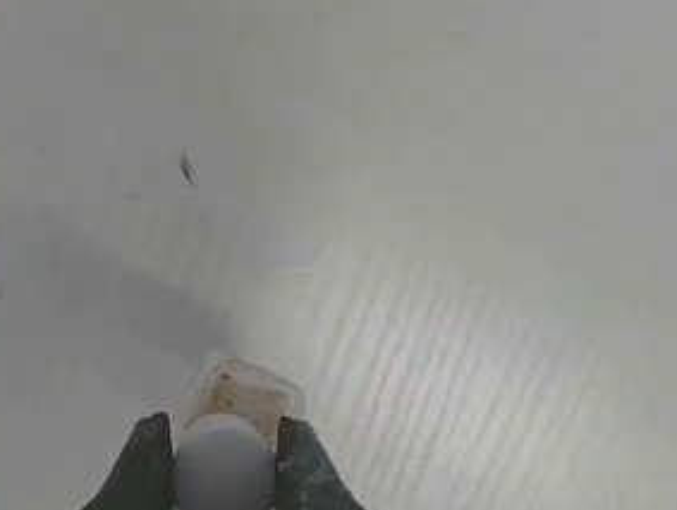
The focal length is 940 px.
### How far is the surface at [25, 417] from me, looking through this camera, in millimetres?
About 204 mm from the camera.

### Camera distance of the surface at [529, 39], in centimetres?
About 22.0 cm from the camera.

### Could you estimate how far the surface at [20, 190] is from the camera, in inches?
Approximately 8.0 in.

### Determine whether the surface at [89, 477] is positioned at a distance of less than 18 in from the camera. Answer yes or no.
yes

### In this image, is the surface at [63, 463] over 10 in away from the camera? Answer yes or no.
no

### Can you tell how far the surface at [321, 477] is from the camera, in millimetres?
Maybe 116 mm.

